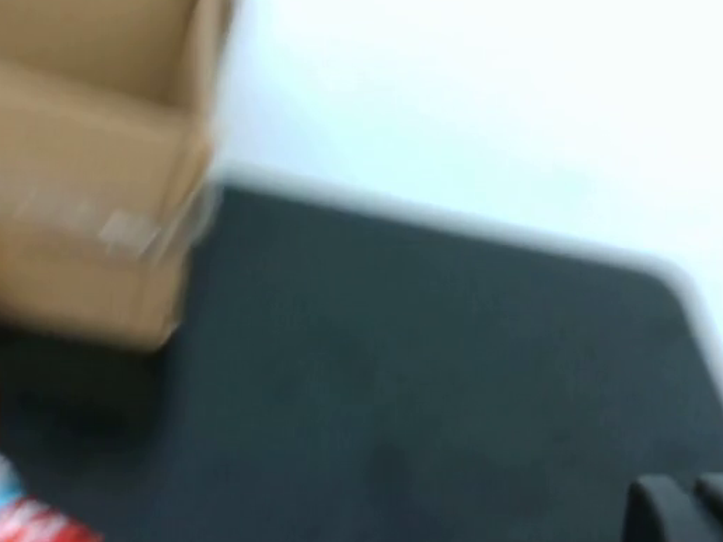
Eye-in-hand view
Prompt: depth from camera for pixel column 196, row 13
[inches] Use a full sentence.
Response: The distance from the camera to pixel column 196, row 13 comes out to 20.9 inches.

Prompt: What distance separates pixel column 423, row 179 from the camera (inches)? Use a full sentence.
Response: Along the camera's viewing axis, pixel column 423, row 179 is 27.0 inches out.

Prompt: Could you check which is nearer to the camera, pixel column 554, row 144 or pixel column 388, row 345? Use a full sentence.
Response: Of pixel column 554, row 144 and pixel column 388, row 345, the one in front from the camera's view is pixel column 388, row 345.

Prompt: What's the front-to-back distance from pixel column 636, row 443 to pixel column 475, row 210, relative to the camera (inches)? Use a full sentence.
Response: The difference in camera distance, pixel column 475, row 210 minus pixel column 636, row 443, is 5.0 inches.

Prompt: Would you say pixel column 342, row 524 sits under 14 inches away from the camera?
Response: no

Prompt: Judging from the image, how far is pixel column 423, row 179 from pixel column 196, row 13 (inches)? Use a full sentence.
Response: The distance of pixel column 423, row 179 from pixel column 196, row 13 is about 9.1 inches.

